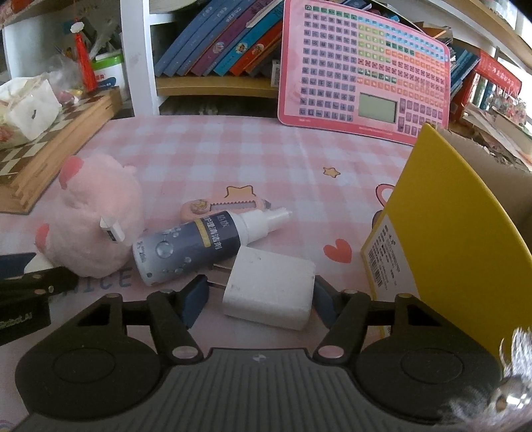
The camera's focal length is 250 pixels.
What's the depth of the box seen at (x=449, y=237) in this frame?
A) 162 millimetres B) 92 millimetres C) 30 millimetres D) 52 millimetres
B
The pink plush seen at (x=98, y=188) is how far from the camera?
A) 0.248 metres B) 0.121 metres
B
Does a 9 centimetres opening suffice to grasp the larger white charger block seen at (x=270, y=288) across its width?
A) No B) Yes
B
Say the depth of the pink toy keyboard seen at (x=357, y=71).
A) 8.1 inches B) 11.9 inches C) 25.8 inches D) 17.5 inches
B
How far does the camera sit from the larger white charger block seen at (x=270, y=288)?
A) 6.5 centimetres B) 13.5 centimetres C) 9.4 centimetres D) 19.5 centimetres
B
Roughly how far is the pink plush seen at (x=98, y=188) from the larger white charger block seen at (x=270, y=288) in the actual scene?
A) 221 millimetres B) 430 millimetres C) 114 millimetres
C
